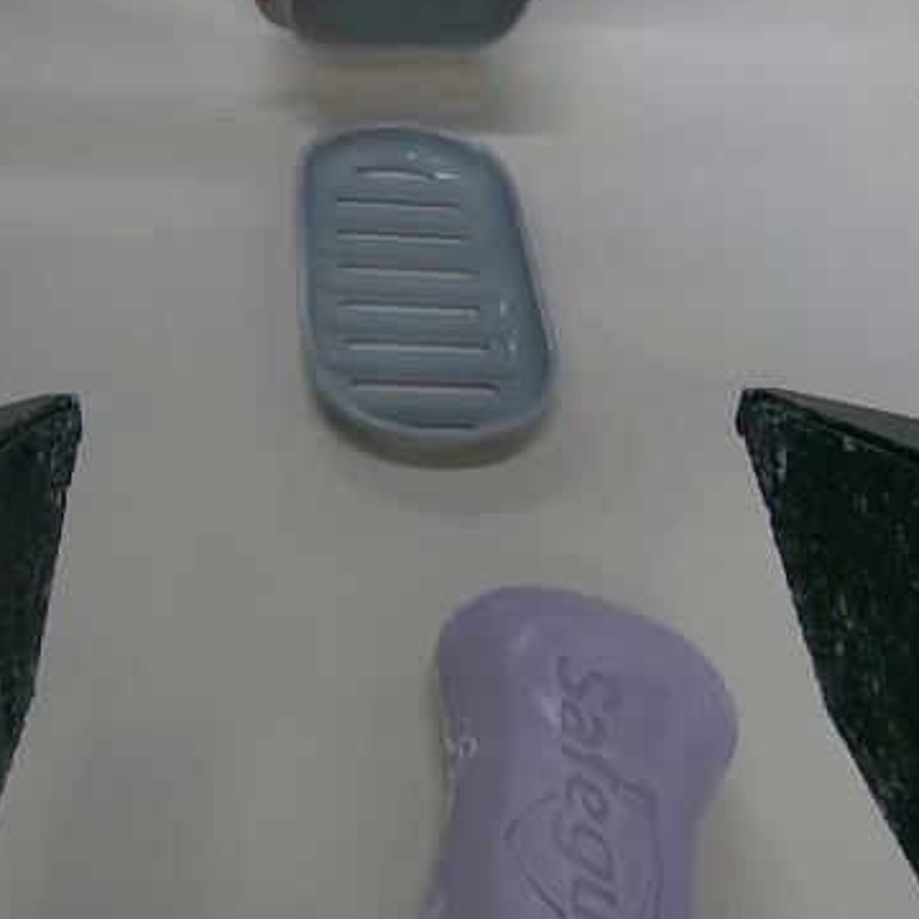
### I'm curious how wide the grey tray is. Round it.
0.06 metres

